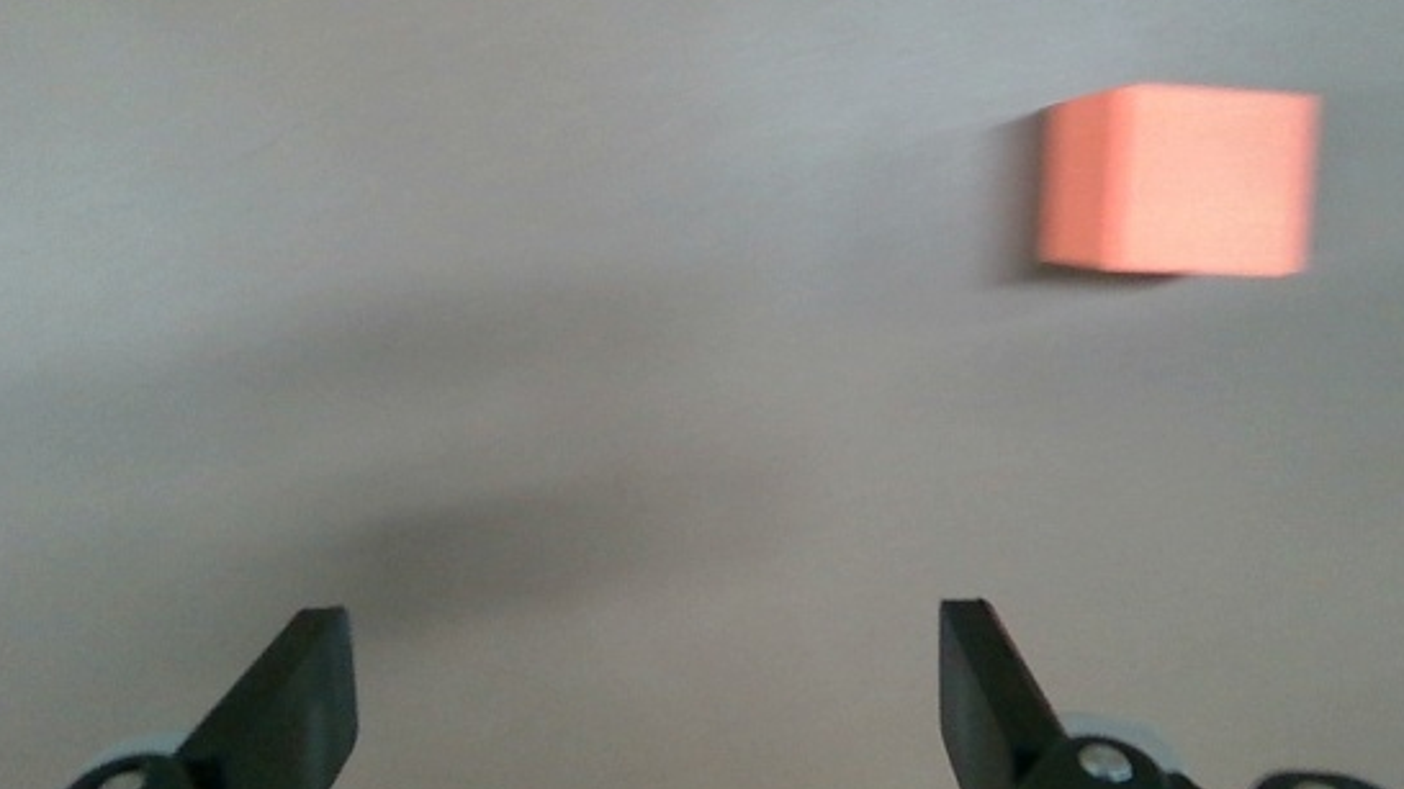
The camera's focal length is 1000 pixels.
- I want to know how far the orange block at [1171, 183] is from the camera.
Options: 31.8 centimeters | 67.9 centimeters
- 31.8 centimeters
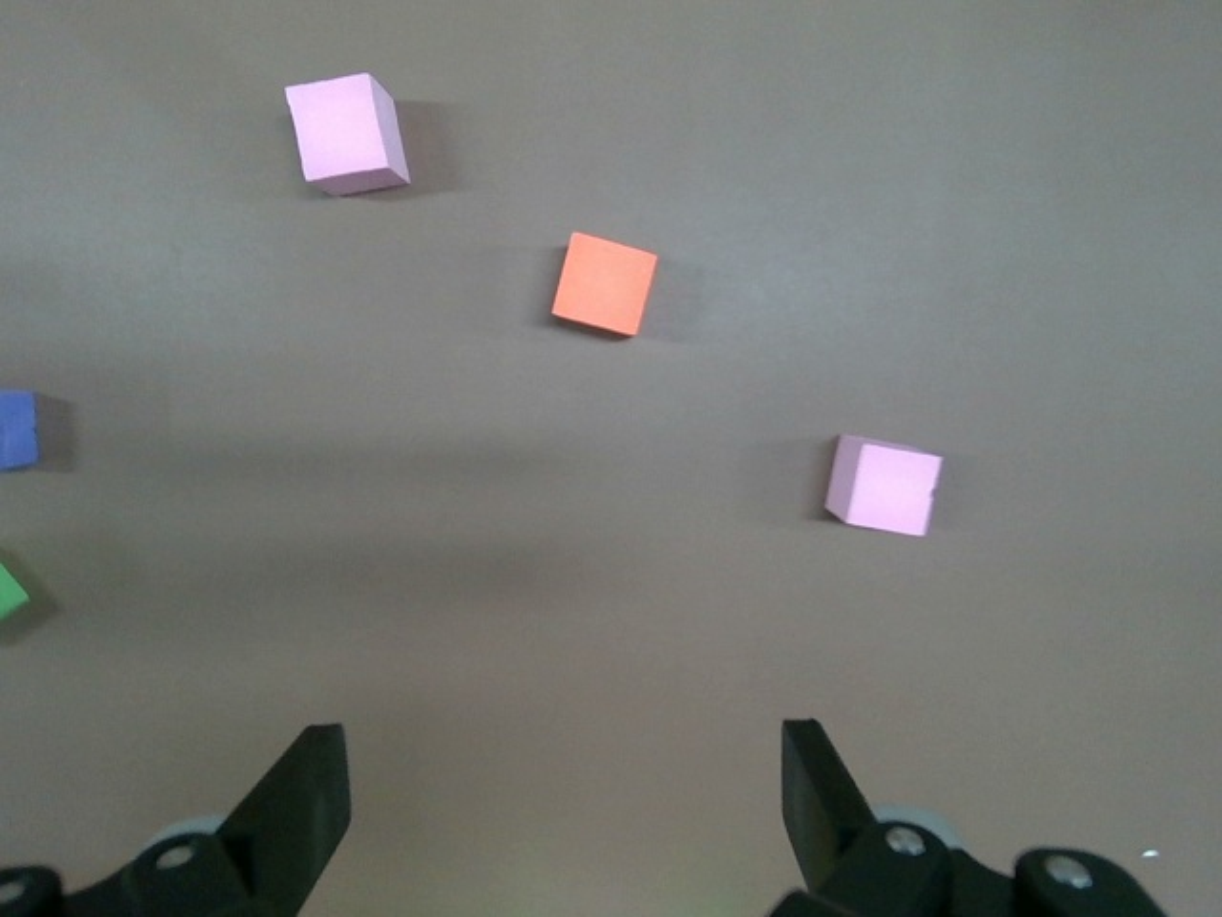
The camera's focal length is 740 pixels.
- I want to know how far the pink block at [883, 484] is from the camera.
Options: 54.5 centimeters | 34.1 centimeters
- 54.5 centimeters
